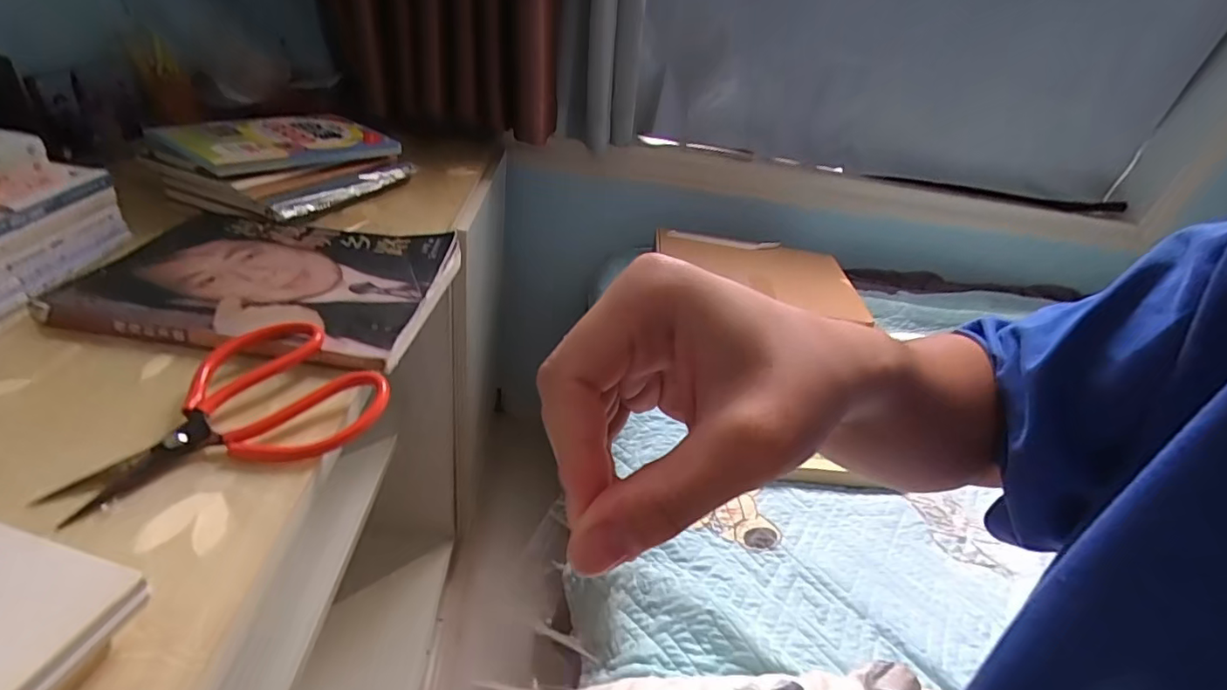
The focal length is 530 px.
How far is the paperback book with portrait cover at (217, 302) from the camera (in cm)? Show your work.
Endpoints: (37, 297), (423, 324)
Actual size ≈ 32.8 cm
Size in the image = sqrt((423 - 37)^2 + (324 - 297)^2) = 387 px
Distance = focal length * actual size / size in the image = 530 * 32.8 / 387 = 44.9 cm
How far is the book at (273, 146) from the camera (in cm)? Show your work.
Endpoints: (163, 159), (395, 139)
Actual size ≈ 26.9 cm
Size in the image = sqrt((395 - 163)^2 + (159 - 139)^2) = 233 px
Distance = focal length * actual size / size in the image = 530 * 26.9 / 233 = 61.2 cm
